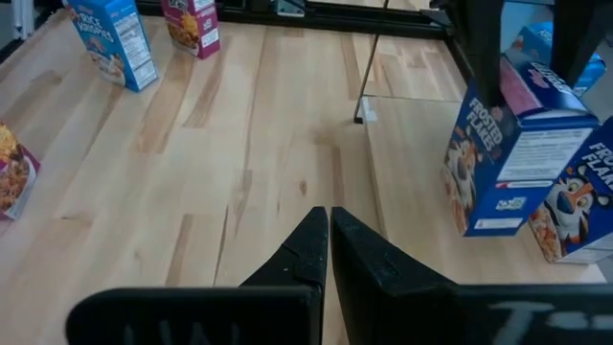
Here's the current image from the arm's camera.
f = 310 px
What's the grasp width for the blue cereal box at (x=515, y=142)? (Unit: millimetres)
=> ~81 mm
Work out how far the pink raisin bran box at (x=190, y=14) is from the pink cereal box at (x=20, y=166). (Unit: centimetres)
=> ~28.6 cm
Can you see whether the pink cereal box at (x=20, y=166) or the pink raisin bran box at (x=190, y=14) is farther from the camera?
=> the pink raisin bran box
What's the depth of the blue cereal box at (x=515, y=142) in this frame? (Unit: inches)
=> ~7.0 in
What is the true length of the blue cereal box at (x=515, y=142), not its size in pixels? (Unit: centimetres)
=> ~12.6 cm
